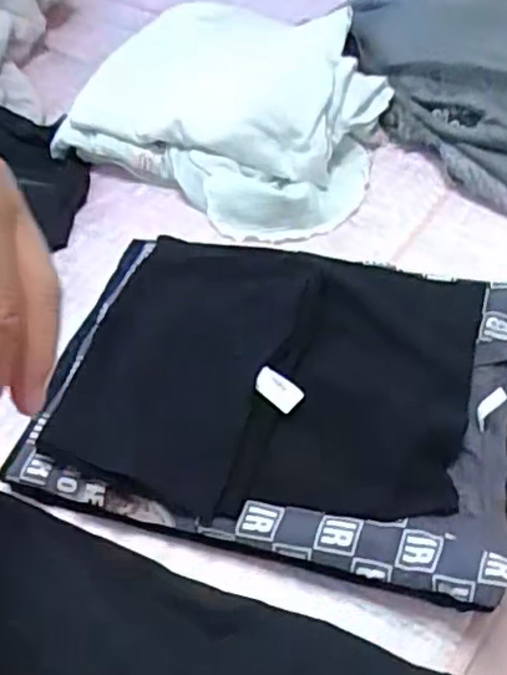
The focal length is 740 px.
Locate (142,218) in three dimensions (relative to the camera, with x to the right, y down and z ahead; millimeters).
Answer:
(-108, -115, 747)

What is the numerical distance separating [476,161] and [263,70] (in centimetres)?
26.0

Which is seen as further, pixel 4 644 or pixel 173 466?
pixel 173 466

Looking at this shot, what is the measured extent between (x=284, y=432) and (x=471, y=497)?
0.14 m

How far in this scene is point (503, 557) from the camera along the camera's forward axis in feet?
1.52

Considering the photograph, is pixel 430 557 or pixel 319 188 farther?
pixel 319 188

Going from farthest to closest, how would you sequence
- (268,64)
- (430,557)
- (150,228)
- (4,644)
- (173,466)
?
(268,64) → (150,228) → (173,466) → (430,557) → (4,644)

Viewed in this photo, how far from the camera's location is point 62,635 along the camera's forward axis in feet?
0.81

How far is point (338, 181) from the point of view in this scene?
0.76 meters

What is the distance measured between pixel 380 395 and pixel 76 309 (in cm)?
29.4

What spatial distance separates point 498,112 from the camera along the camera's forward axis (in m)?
0.74

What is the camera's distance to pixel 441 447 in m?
0.52

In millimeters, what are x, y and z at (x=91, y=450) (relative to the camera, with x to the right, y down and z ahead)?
(-118, 83, 545)

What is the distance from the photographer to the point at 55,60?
0.89 metres

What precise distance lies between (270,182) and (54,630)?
1.880 feet

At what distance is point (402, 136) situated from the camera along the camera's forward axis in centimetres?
80.4

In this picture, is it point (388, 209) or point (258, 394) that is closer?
point (258, 394)

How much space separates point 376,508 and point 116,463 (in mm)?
188

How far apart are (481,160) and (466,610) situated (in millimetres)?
457

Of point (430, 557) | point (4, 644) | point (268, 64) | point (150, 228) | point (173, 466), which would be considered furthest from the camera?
point (268, 64)

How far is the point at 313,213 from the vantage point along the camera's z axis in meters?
0.73

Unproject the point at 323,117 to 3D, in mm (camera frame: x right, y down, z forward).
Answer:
(68, -210, 735)

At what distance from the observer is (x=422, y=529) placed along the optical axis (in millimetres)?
490
